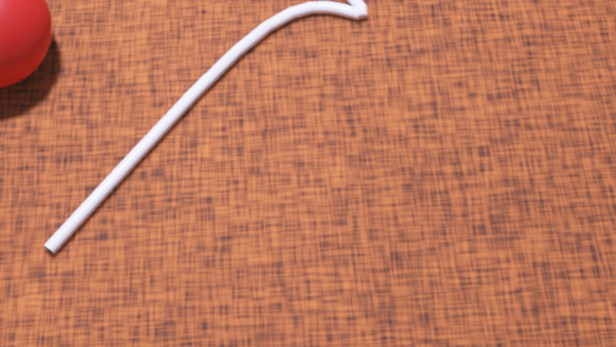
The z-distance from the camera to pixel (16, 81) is 478 mm.
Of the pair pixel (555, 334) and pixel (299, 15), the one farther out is pixel (299, 15).
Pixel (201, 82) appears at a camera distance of 484 mm.
